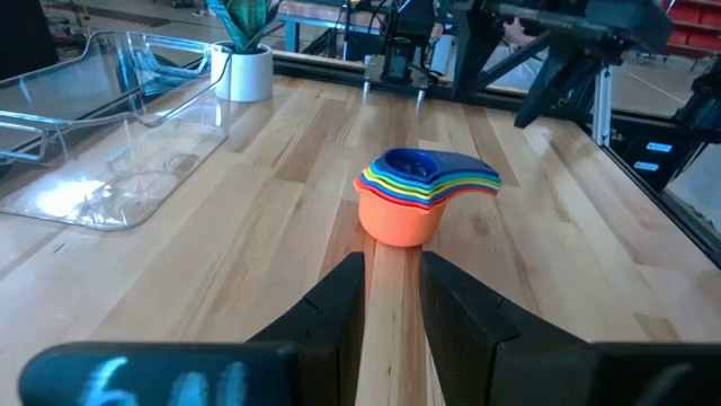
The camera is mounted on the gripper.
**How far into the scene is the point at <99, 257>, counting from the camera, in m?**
0.291 m

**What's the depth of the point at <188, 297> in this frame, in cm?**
27.1 cm

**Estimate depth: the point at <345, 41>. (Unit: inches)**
66.0 in

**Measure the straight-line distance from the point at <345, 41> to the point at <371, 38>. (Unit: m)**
0.126 m

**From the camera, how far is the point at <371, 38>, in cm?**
163.5 cm

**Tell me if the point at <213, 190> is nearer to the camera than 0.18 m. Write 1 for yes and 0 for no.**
0

